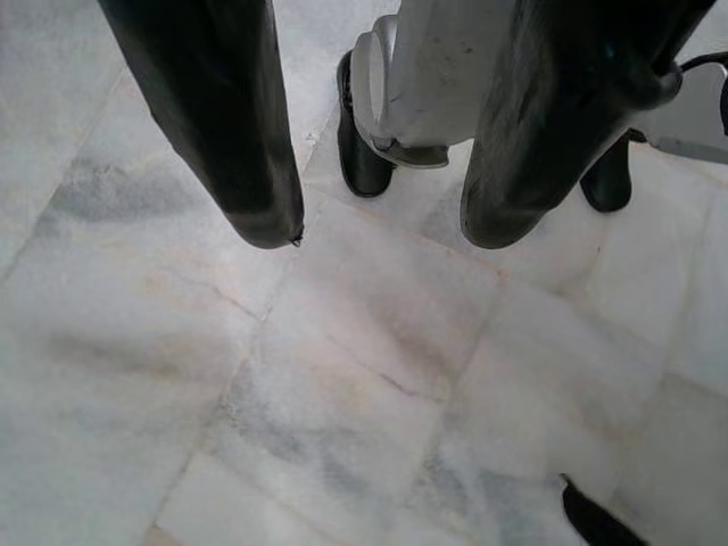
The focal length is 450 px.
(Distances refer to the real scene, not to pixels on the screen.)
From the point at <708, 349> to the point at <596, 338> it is 164mm.
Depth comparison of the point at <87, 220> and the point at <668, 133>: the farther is the point at <87, 220>.
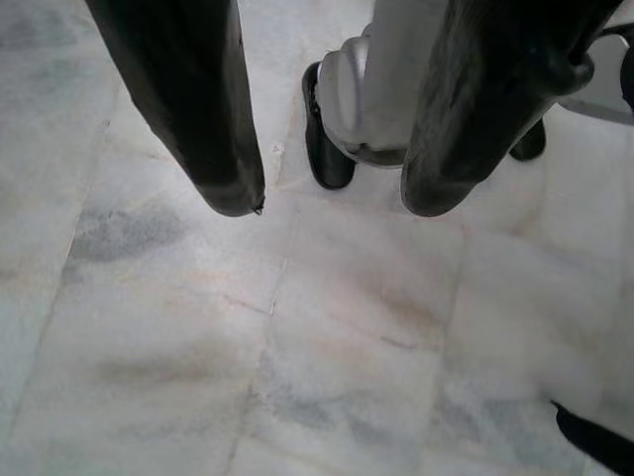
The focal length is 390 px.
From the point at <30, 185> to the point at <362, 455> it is 637mm.
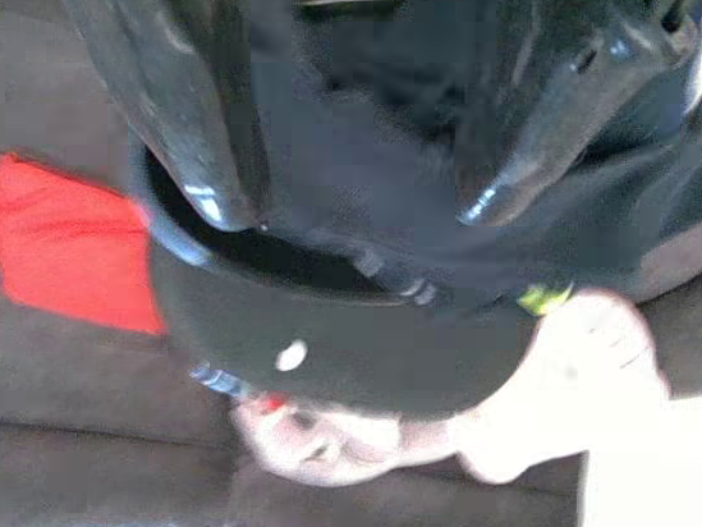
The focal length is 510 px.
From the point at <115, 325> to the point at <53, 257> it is 203mm.
